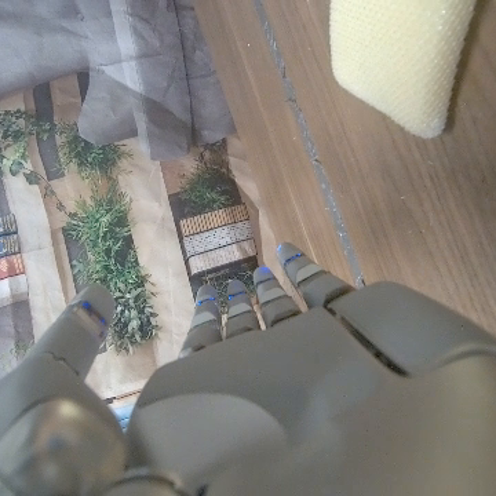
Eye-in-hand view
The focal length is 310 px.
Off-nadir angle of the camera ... 82 degrees
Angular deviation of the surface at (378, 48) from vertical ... 87 degrees
